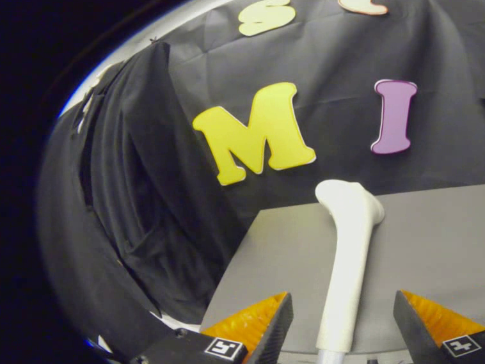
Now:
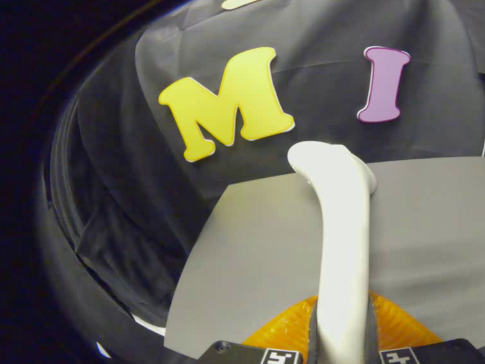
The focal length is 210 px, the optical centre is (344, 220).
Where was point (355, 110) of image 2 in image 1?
[369, 143]
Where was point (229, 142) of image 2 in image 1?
[258, 171]
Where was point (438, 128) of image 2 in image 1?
[446, 156]
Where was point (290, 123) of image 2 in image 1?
[312, 155]
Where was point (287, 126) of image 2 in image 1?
[309, 159]
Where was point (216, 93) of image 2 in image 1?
[246, 124]
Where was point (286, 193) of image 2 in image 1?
[312, 220]
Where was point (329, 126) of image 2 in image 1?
[347, 157]
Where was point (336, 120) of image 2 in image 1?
[353, 152]
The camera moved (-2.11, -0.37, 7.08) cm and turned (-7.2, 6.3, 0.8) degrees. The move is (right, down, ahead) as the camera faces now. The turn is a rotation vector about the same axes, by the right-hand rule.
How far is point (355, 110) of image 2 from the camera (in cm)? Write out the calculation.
Same point in image 1: (369, 143)
Lens distortion: too large to triangulate
Depth: about 50.8 cm
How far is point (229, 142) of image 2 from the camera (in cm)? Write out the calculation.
Same point in image 1: (258, 171)
Lens distortion: too large to triangulate
Depth: about 47.9 cm
